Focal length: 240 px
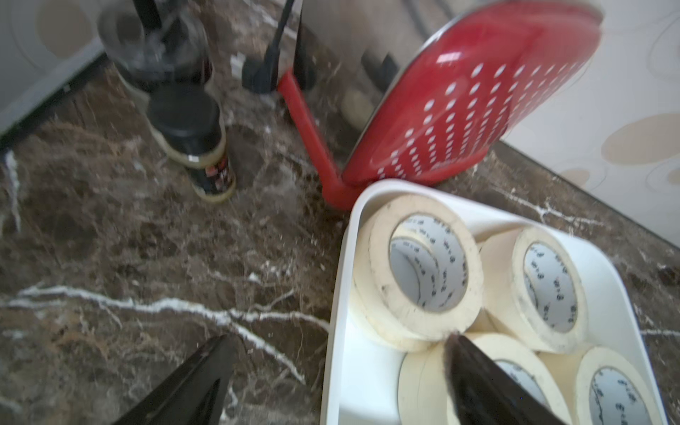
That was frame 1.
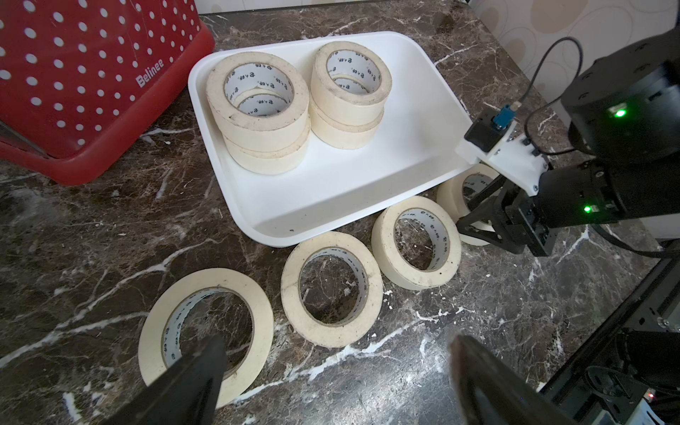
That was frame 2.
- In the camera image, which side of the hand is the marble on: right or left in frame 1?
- left
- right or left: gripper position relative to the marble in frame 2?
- right
